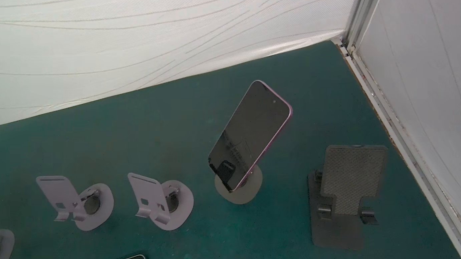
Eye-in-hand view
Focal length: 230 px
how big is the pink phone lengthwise 143 mm.
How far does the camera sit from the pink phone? 301 mm.
